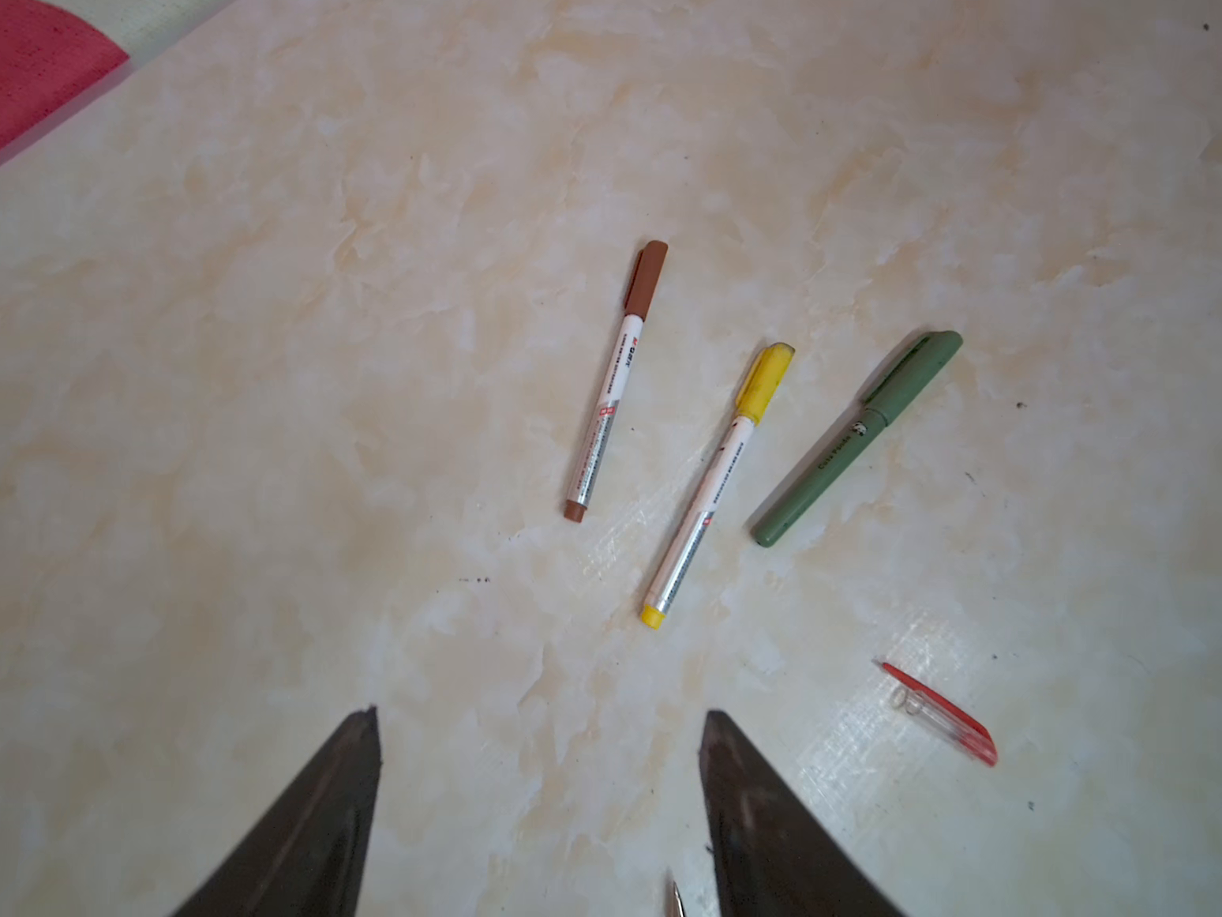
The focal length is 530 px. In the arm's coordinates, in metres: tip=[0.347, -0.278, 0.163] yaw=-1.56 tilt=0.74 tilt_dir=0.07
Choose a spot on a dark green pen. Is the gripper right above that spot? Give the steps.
Dark green pen: pixel (921, 362)
Where the gripper would land: (551, 649)
Offset right in the image ≈ 0.181 m
Offset up in the image ≈ 0.123 m
Image right, in the arm's axes = (cos(yaw), sin(yaw)) = (cos(-1.56), sin(-1.56)) = (0.011, -1.000)
Image up, in the arm's axes = (-sin(yaw), cos(yaw)) = (1.000, 0.011)
Move = offset right · image right + offset up · image up = 0.181 · (0.011, -1.000) + 0.123 · (1.000, 0.011) = (0.125, -0.180) m
Target = tip + move = (0.347, -0.278) + (0.125, -0.180) = (0.472, -0.458) m
Distance to move = √(0.125² + (-0.180)²) = 0.219 m
Lined up (within 0.02 m)? 0.219 ≥ 0.02, so no
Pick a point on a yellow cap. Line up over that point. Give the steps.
Yellow cap: pixel (774, 358)
Where the gripper would land: (551, 649)
Offset right in the image ≈ 0.110 m
Offset up in the image ≈ 0.126 m
Image right, in the arm's axes = (cos(yaw), sin(yaw)) = (cos(-1.56), sin(-1.56)) = (0.011, -1.000)
Image up, in the arm's axes = (-sin(yaw), cos(yaw)) = (1.000, 0.011)
Move = offset right · image right + offset up · image up = 0.110 · (0.011, -1.000) + 0.126 · (1.000, 0.011) = (0.127, -0.109) m
Target = tip + move = (0.347, -0.278) + (0.127, -0.109) = (0.474, -0.387) m
Distance to move = √(0.127² + (-0.109)²) = 0.167 m
Lined up already (within 0.02 m)? 0.167 ≥ 0.02, so no
